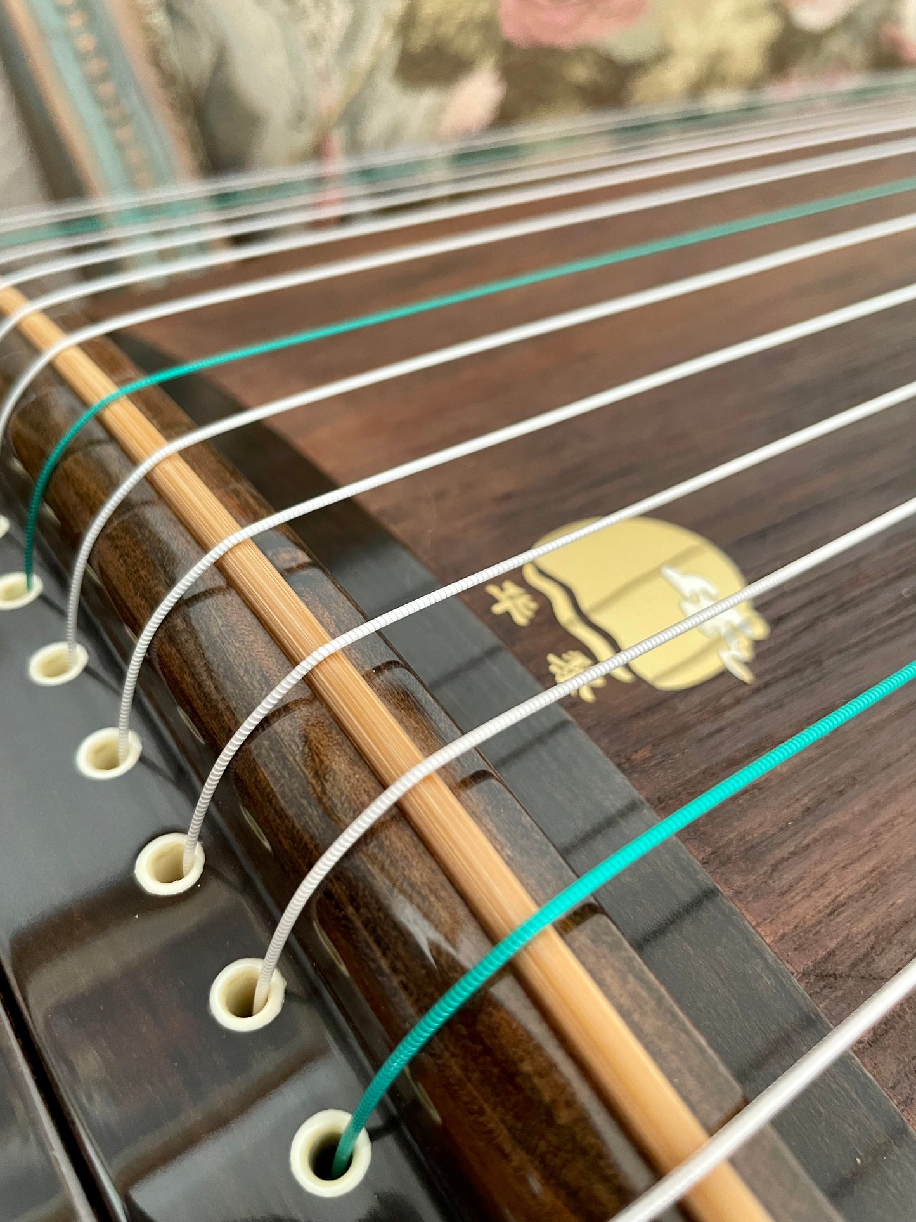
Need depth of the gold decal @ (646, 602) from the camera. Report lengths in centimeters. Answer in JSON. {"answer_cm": 15.8}
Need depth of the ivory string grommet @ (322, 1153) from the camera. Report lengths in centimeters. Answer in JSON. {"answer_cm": 11.2}
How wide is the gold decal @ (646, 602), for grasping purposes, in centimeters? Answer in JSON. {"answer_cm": 3.5}
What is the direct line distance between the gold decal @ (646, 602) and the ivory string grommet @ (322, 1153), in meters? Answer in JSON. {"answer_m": 0.083}
